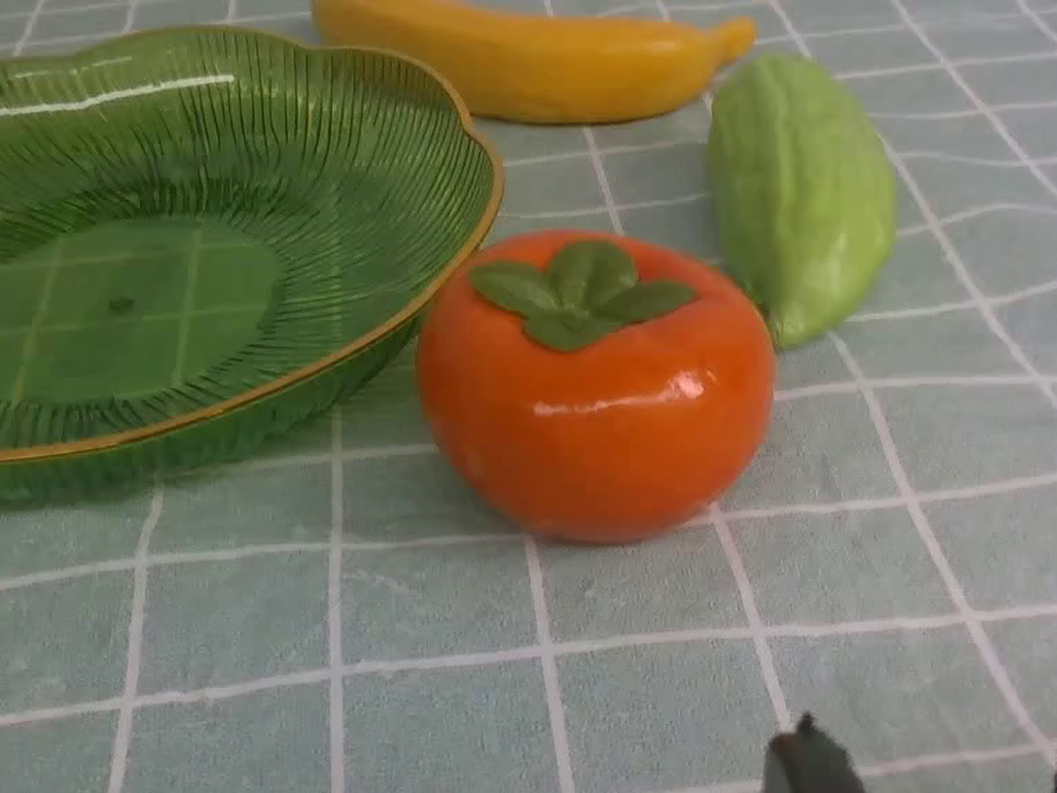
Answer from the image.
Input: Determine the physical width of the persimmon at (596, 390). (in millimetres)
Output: about 84mm
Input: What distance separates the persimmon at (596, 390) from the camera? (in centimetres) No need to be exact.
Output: about 27cm
